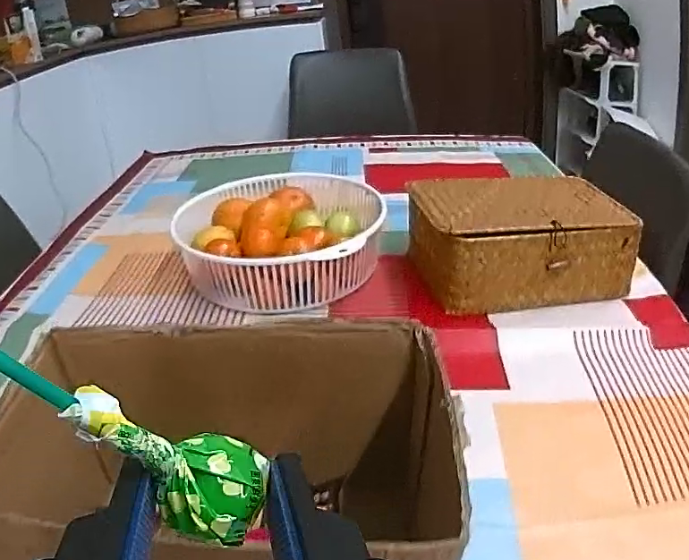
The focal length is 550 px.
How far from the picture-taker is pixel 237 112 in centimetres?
195.4

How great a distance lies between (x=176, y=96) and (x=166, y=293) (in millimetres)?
1512

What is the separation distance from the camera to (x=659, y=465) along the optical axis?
0.39 meters

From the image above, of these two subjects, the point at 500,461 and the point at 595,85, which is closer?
the point at 500,461

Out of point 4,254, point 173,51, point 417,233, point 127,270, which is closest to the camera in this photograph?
point 417,233

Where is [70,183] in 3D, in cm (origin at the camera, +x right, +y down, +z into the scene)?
(-91.5, -34.4, 169.3)

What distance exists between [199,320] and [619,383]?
1.445 ft

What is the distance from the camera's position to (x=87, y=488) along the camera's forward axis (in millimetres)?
333

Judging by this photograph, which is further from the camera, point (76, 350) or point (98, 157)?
point (98, 157)

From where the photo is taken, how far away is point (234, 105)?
1940mm

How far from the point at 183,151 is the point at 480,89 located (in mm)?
1654

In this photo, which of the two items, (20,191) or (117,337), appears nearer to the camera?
(117,337)

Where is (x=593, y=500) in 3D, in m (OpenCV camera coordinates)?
(0.197, 0.156, 0.364)

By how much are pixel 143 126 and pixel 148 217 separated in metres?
1.29

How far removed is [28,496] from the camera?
0.843ft

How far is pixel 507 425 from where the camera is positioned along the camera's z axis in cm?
43.8

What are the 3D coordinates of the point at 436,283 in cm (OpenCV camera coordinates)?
(10.0, 0.3, 59.7)

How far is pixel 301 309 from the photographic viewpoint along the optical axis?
590 mm

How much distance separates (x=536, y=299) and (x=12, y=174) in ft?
4.68

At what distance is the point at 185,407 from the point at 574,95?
2201 mm

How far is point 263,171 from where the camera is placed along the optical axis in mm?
1017

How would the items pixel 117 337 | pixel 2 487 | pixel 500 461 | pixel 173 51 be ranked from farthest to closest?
1. pixel 173 51
2. pixel 500 461
3. pixel 117 337
4. pixel 2 487

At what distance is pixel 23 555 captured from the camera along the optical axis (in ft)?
0.63
